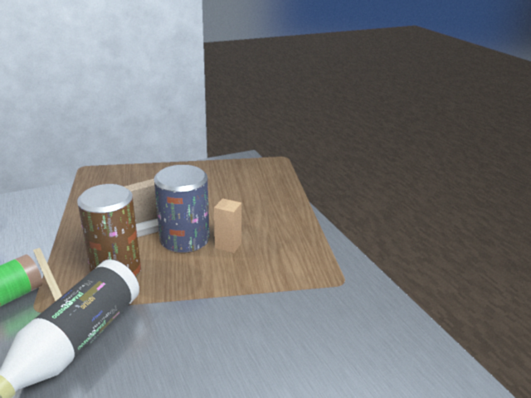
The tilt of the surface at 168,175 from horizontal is 0 deg.
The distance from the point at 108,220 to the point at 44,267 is 15 cm.
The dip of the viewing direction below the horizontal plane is 30 deg.
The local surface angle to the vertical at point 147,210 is 0 deg.
